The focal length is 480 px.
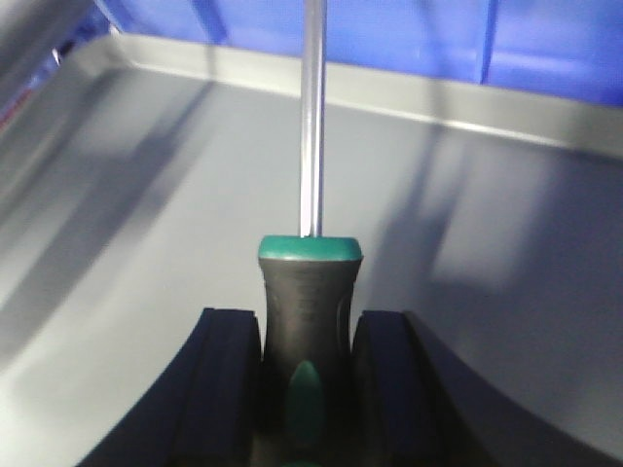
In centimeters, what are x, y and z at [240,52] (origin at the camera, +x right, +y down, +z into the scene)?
(-3.6, -8.5, 25.2)

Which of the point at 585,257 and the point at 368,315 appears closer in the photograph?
the point at 368,315

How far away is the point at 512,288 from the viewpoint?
17.5 cm

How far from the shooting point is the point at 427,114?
218mm

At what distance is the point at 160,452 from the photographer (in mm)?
67

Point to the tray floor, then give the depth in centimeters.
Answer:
(146,195), 23.7 centimeters

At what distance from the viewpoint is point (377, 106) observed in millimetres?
227

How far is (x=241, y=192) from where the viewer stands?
224 mm

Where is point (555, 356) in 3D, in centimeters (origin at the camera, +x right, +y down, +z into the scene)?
(8.1, 4.7, 16.1)

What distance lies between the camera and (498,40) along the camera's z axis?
18.2 centimetres

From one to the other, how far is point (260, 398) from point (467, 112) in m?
0.158

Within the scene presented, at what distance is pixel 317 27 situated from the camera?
0.123 meters

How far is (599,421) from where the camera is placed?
150 millimetres

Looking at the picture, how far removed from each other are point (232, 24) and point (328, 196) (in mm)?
106

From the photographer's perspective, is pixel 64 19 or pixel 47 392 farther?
pixel 64 19

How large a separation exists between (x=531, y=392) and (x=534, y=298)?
32 mm

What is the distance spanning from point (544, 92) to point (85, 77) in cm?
24.4
